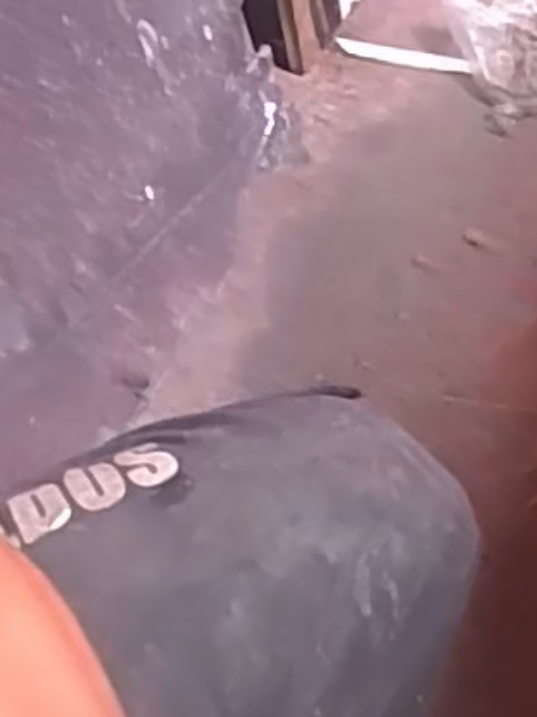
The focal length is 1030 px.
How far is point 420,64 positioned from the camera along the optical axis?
0.984m

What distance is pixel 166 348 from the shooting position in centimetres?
63.3

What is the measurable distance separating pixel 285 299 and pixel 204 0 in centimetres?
29.6

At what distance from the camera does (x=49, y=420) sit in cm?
63.6

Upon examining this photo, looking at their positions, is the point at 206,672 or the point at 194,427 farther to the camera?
the point at 194,427

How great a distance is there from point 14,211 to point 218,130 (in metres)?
0.140

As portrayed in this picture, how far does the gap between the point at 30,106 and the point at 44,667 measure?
0.366m

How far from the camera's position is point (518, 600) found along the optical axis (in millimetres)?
695

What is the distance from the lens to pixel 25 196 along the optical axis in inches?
24.16

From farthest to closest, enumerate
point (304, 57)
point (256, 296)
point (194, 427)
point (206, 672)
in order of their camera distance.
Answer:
point (304, 57), point (256, 296), point (194, 427), point (206, 672)

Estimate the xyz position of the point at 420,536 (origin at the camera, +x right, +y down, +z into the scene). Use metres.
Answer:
(0.058, 0.067, 0.400)

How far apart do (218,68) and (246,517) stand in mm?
361

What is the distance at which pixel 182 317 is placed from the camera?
631mm

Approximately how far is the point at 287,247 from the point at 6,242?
1.073ft

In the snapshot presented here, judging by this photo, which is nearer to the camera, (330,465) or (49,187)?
(330,465)

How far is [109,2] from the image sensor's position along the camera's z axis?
0.604m

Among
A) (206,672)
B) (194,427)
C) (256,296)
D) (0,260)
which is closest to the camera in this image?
(206,672)

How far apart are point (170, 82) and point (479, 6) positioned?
462 mm

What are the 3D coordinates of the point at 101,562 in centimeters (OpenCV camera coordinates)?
(-6.0, 7.3, 39.7)

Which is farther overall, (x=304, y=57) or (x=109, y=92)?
(x=304, y=57)

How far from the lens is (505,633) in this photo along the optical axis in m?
0.686

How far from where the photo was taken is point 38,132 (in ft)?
1.996

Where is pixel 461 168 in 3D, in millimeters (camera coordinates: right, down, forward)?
(173, -170, 902)
